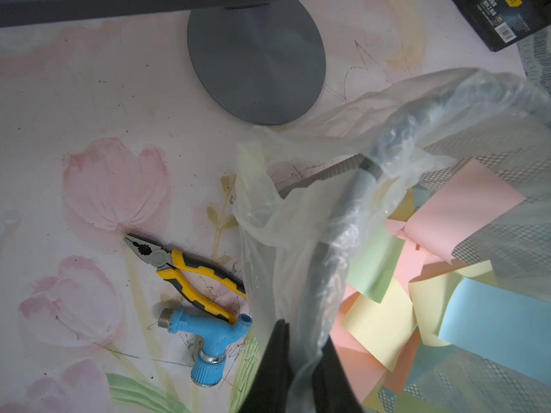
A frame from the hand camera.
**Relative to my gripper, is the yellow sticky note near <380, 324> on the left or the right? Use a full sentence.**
To center on the yellow sticky note near <380, 324>, the arm must translate right.

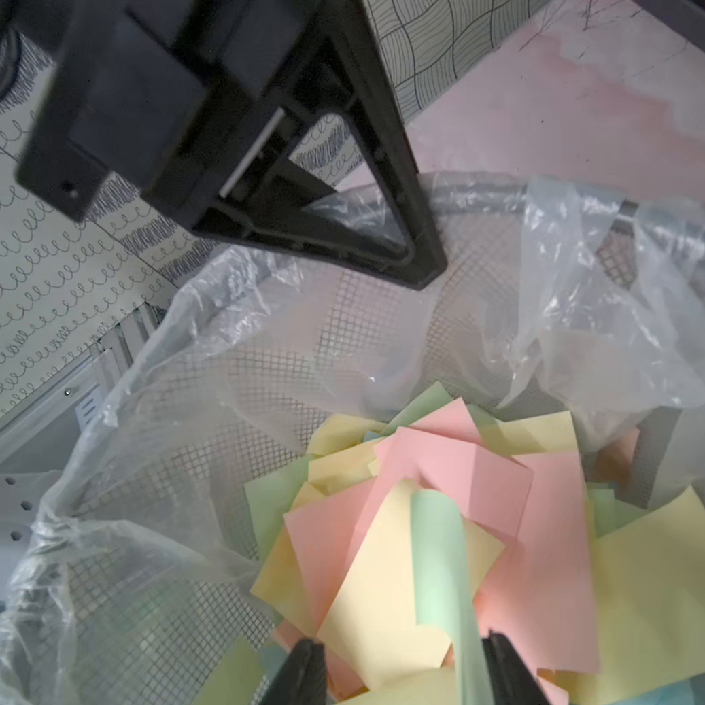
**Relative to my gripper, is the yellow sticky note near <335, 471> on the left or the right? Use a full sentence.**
To center on the yellow sticky note near <335, 471>, the arm must translate left.

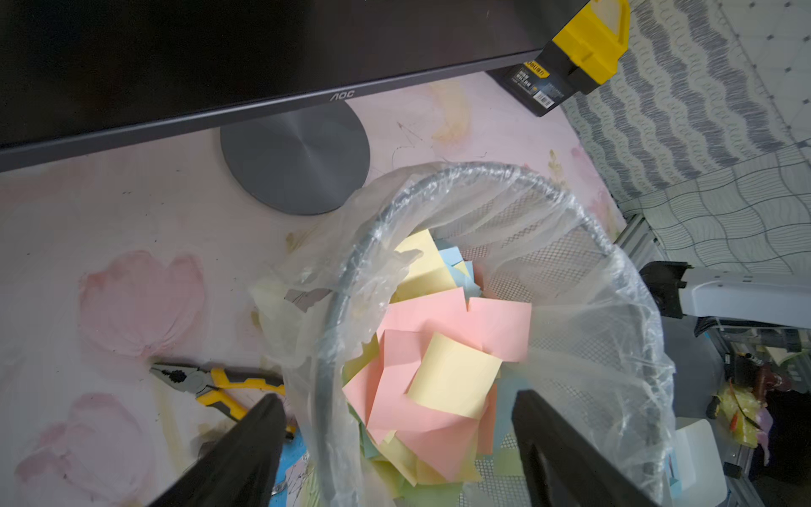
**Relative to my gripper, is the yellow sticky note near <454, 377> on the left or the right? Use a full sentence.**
To center on the yellow sticky note near <454, 377>, the arm must translate right.

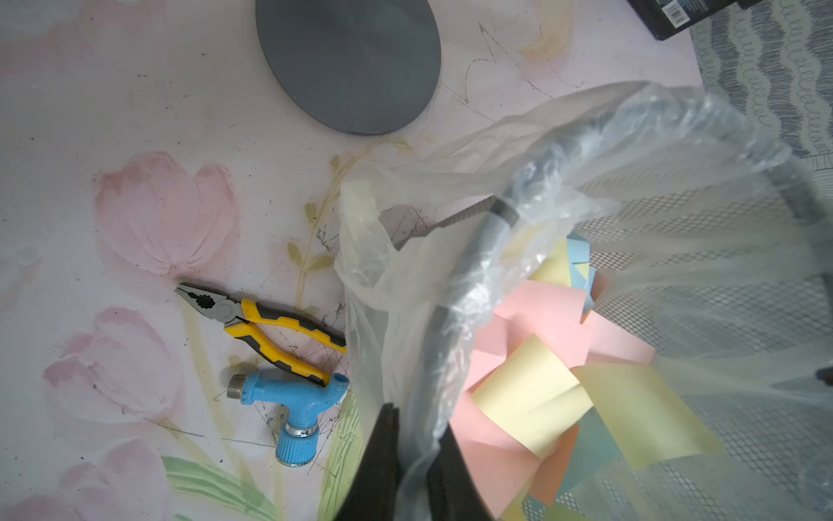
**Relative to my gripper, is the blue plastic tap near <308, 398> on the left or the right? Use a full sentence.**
To center on the blue plastic tap near <308, 398>, the arm must translate left.

